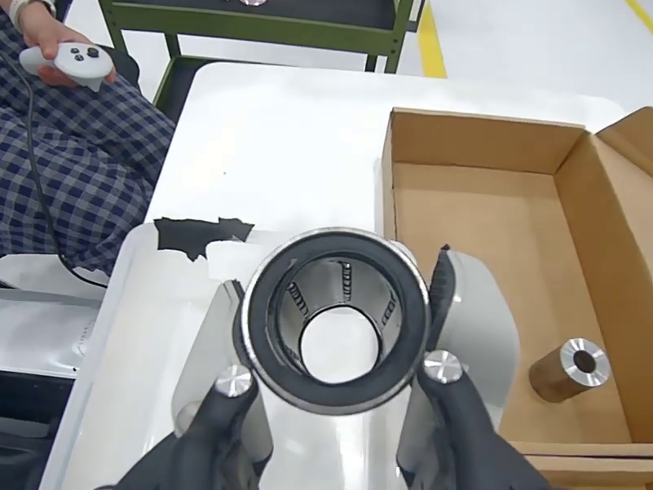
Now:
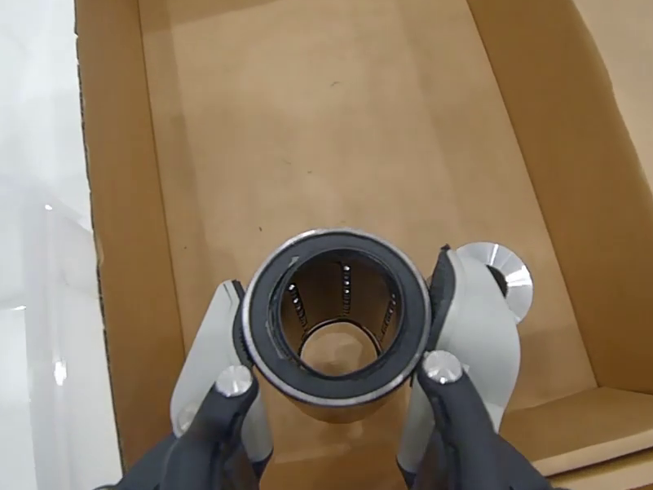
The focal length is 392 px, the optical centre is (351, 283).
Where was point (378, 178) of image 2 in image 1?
[511, 300]
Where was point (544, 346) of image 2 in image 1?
[601, 420]
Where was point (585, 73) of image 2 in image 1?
[638, 272]
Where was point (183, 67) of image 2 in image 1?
[407, 212]
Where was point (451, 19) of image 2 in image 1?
[557, 227]
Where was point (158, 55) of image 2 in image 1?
[394, 202]
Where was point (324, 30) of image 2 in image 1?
[487, 214]
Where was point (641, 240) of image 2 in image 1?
out of view
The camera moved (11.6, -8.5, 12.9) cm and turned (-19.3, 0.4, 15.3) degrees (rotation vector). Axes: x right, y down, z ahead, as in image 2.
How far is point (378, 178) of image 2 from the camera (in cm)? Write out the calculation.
In image 1: (511, 300)
Lens distortion: small
Without the rotation = (511, 300) rotated by (19.3, -0.4, -15.3) degrees = (498, 120)
Shift in x = 498 − 378 = 120 px
Pixels from centre = 498 − 351 = 147 px
Depth = (focal length × move right − pixels from centre × move ahead) / shift = (392 × 11.6 − 147 × 12.9) / 120 = (4547.2 − 1896.3) / 120 = 2650.9 / 120 = 22.1 cm
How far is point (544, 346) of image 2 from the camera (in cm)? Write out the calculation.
In image 1: (601, 420)
Lens distortion: too large to triangulate
Depth by eye ≈ 19.7 cm
